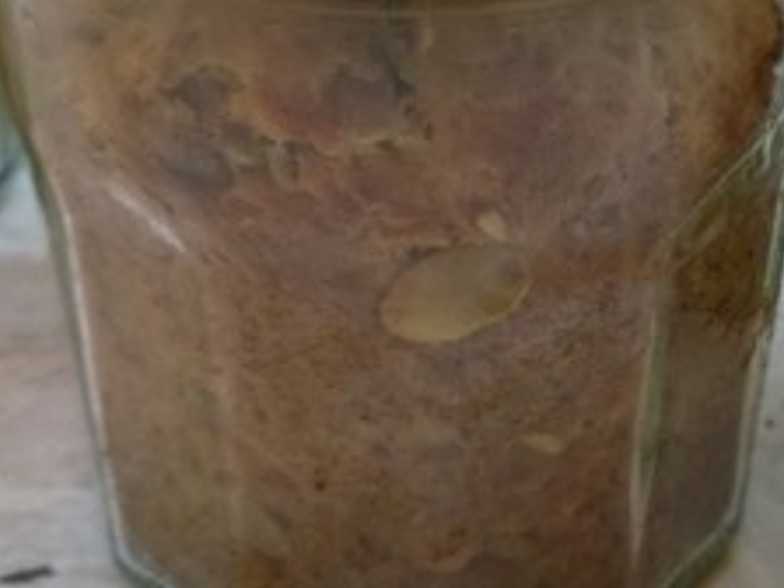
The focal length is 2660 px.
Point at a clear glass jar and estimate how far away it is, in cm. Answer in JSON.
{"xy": [418, 271], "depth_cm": 22.8}
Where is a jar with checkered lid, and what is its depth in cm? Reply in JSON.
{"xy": [414, 22], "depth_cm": 21.6}
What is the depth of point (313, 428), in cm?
23.9
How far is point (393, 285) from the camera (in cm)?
22.8
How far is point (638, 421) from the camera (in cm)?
25.0
